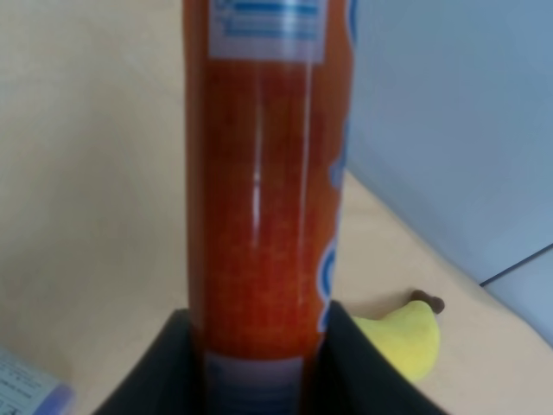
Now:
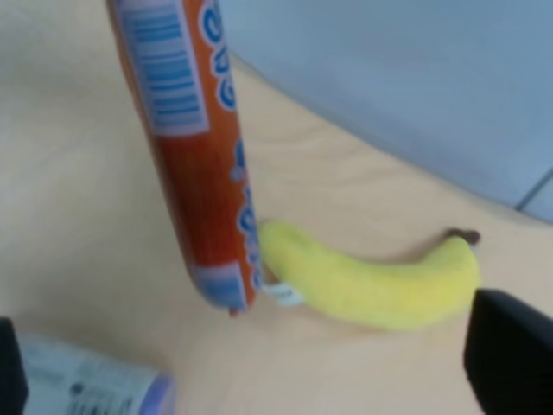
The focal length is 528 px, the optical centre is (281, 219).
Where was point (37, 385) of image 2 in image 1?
out of view
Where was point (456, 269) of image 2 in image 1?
[421, 338]
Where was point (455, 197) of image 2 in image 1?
[427, 258]
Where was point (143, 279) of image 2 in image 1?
[68, 260]
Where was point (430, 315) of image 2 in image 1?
hidden
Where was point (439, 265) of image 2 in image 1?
[404, 330]
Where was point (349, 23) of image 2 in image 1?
[373, 46]
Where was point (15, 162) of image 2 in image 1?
out of view
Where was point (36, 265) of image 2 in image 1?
out of view
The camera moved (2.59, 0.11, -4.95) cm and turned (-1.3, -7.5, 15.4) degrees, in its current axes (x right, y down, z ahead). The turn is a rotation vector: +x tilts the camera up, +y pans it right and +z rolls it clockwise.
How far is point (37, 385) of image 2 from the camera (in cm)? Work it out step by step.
In image 1: out of view, so can't triangulate
Estimated depth ~ 30.0 cm
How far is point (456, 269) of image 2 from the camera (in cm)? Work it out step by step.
In image 1: (421, 338)
Lens distortion: small
Without the rotation = (421, 338) rotated by (1.3, 7.5, -15.4) degrees = (523, 278)
Parallax in x = 523 - 456 = 67 px
Pixels from centre = 523 - 281 = 242 px
Depth = (focal length * move right - pixels from centre * move ahead) / parallax = (528 * 2.59 - 242 * (-4.95)) / 67 = (1367.52 - (-1197.9)) / 67 = 2565.42 / 67 = 38.3 cm
